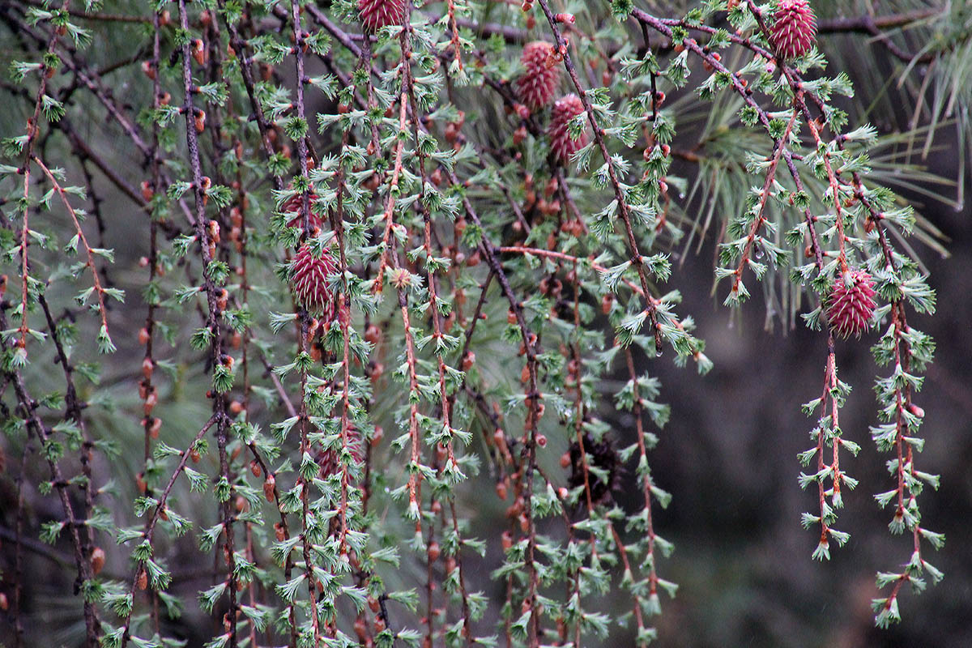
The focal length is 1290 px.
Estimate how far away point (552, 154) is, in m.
0.654
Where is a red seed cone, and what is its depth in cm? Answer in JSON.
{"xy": [313, 281], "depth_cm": 50.0}
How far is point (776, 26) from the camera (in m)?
0.510
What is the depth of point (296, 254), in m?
0.505
